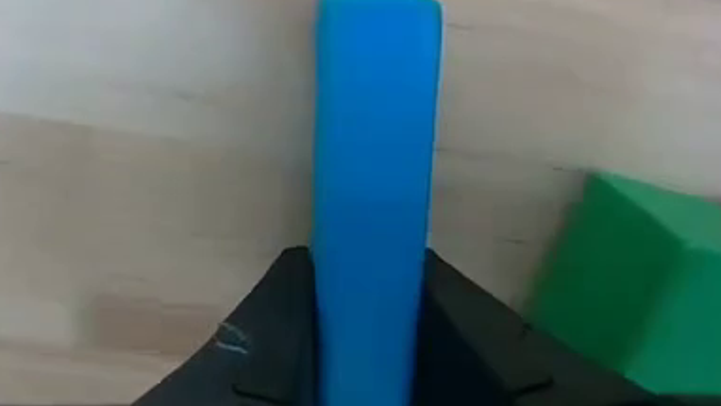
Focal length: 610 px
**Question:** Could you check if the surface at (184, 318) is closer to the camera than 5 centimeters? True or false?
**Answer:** False.

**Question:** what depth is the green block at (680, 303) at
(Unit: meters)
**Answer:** 0.086 meters.

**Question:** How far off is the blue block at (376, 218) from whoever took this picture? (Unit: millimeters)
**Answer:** 80 millimeters.

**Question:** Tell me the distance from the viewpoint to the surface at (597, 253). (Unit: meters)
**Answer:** 0.101 meters.

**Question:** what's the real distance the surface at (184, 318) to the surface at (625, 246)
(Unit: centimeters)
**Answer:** 7.9 centimeters.

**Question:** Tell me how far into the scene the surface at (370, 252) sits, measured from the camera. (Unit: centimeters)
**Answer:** 8.1 centimeters.

